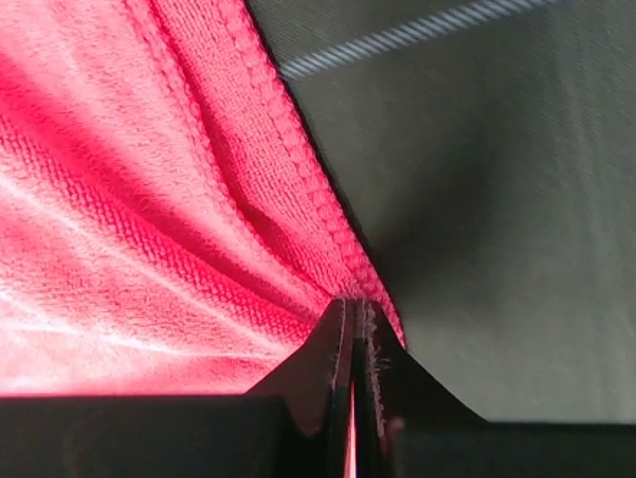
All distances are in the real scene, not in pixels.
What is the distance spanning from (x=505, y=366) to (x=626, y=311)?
0.034m

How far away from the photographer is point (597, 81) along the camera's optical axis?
101mm

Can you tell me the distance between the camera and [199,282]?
0.151m

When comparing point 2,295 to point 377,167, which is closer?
point 377,167

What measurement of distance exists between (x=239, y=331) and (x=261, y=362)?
0.54 inches

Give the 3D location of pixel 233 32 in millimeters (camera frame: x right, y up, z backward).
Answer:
(-18, 44, -122)

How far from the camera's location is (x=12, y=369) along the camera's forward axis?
224 millimetres

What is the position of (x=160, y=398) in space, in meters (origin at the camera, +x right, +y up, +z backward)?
(-0.010, -0.010, -0.036)

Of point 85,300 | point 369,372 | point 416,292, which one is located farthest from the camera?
point 85,300

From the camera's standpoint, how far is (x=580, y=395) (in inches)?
5.45

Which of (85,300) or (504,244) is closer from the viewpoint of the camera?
(504,244)

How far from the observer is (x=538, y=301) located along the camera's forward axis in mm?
130

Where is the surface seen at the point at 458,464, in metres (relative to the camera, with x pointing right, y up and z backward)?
(0.008, -0.013, -0.031)

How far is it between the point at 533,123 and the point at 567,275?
0.037 m

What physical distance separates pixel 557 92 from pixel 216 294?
96 mm

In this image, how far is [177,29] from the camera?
12.5 cm

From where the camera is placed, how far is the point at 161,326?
0.166m

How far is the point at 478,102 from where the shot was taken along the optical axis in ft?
0.367

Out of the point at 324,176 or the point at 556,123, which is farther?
the point at 324,176

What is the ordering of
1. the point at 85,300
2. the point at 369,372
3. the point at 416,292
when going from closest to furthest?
1. the point at 369,372
2. the point at 416,292
3. the point at 85,300

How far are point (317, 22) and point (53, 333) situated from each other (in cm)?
14.3

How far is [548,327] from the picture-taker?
132 millimetres

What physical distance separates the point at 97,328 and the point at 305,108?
0.313 feet
